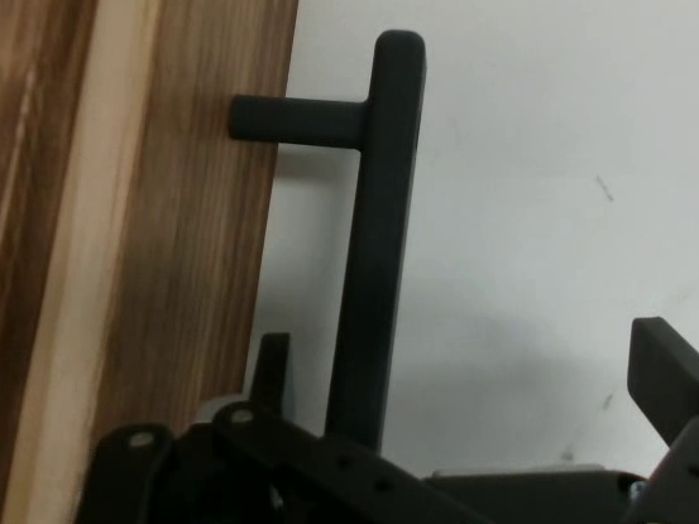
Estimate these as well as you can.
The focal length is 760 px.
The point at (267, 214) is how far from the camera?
roughly 27cm
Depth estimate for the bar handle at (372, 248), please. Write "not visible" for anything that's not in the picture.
roughly 20cm
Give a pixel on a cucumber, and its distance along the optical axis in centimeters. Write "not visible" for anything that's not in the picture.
not visible
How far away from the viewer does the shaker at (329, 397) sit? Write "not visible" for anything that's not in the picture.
not visible
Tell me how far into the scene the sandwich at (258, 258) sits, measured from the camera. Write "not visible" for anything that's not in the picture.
not visible
